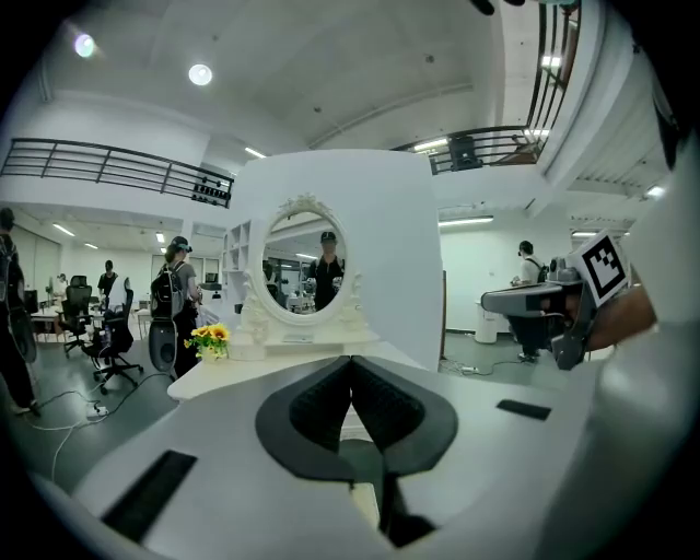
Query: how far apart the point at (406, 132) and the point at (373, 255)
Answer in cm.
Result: 575.4 centimetres
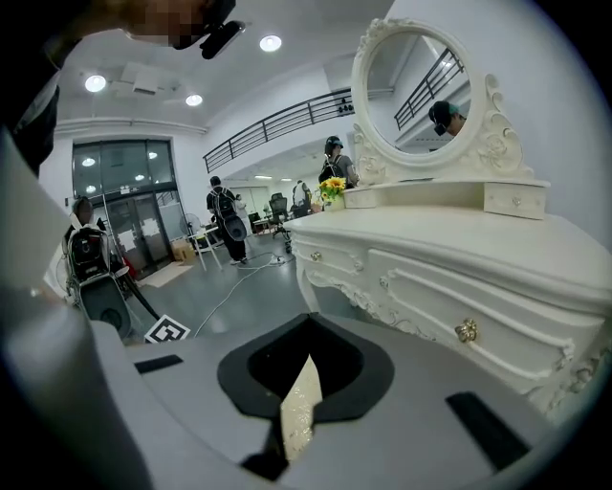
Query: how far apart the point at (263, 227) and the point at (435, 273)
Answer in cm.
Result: 542.0 centimetres
